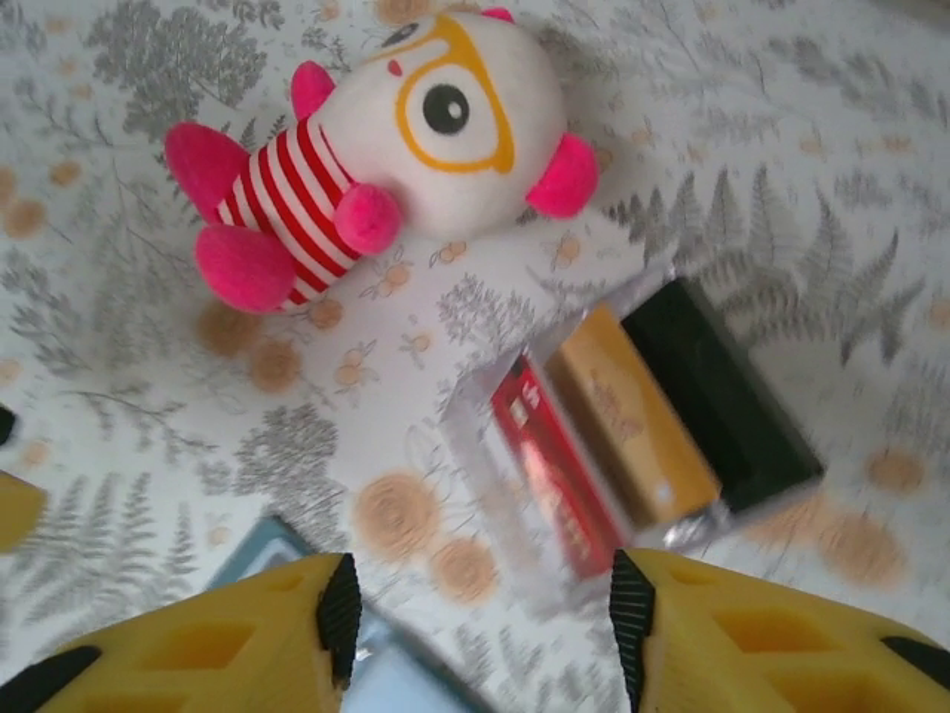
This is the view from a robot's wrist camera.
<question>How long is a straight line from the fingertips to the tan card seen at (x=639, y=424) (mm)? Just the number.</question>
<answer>149</answer>
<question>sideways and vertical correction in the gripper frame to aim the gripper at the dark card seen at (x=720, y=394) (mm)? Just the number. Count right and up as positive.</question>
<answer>[87, -29]</answer>
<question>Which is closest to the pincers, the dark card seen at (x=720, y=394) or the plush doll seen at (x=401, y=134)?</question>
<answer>dark card</answer>
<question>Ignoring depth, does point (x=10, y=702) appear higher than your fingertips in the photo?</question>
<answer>no</answer>
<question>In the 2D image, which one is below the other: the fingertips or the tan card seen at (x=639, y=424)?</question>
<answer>the fingertips</answer>
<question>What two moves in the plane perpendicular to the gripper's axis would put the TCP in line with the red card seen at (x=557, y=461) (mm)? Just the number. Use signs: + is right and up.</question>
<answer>[32, -69]</answer>
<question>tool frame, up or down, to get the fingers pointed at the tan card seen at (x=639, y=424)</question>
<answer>down</answer>
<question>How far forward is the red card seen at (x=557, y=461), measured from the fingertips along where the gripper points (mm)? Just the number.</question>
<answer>129</answer>
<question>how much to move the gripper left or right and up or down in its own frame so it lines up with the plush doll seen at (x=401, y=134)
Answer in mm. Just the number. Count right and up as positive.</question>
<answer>[-33, 53]</answer>
